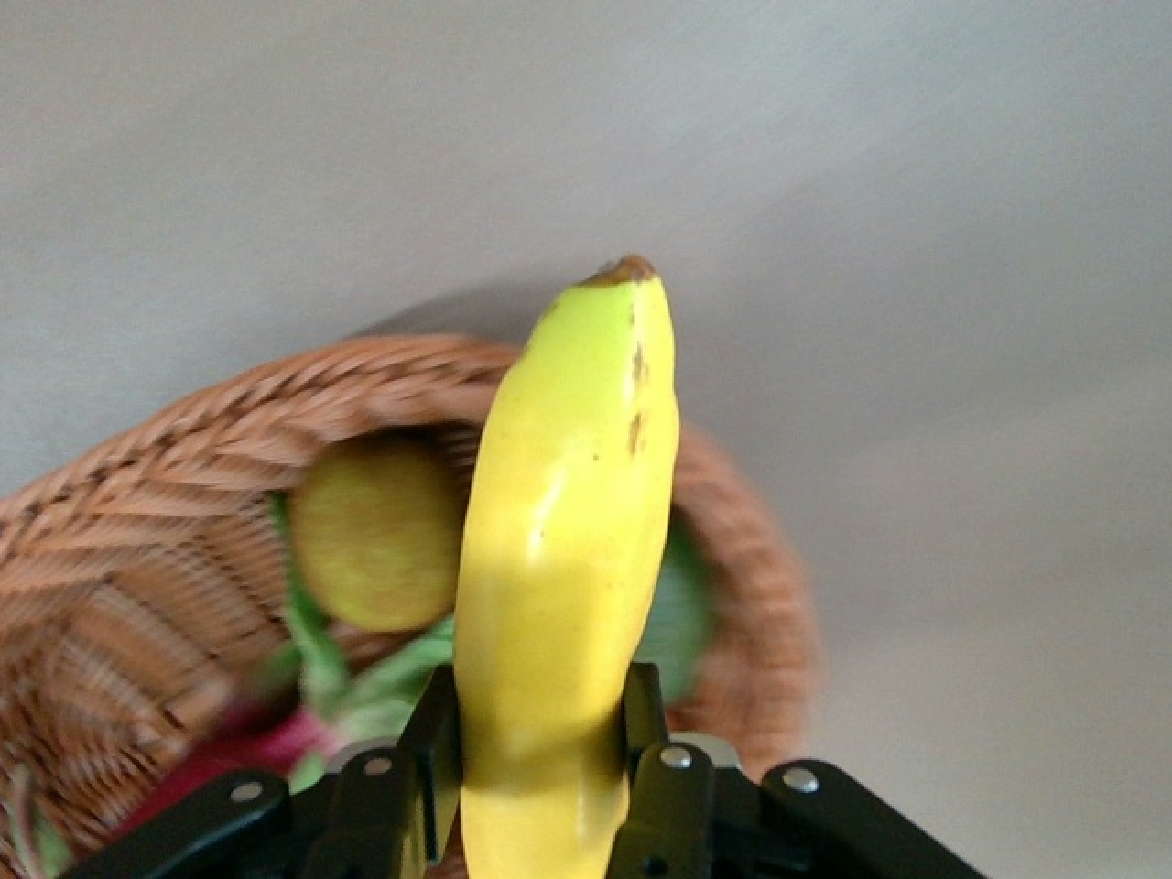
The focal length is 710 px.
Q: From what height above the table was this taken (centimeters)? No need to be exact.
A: ~26cm
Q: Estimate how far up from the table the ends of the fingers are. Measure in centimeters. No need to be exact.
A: ~12cm
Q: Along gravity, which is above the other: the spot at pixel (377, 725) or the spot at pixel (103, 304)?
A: The spot at pixel (377, 725)
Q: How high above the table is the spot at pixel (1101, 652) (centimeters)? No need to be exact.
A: ~0cm
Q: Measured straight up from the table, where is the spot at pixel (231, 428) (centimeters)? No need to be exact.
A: ~7cm
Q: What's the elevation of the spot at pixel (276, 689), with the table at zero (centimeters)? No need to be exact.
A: ~2cm
